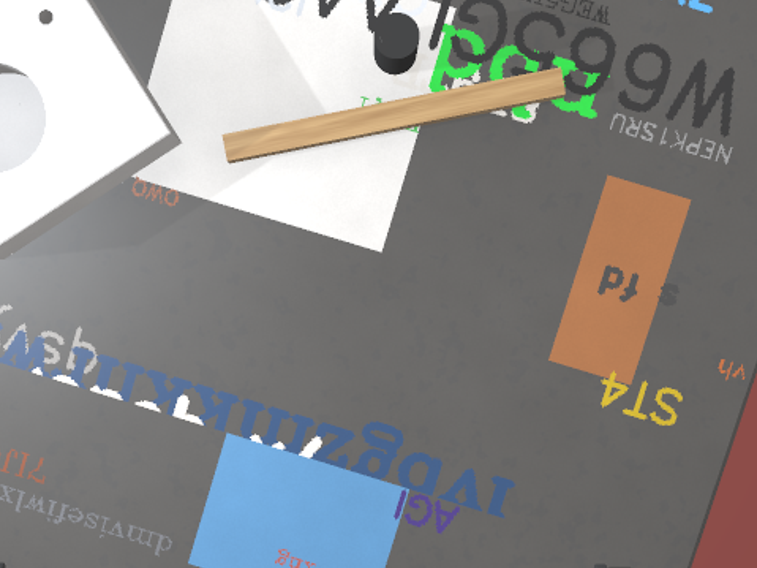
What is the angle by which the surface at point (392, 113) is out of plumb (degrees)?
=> 90
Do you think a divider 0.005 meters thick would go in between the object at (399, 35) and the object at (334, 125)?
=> yes
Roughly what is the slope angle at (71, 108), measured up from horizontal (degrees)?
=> 0
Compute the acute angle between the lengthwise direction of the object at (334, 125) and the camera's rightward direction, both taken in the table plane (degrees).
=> 11
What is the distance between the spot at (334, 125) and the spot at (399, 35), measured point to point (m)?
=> 0.038
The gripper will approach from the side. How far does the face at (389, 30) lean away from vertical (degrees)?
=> 90
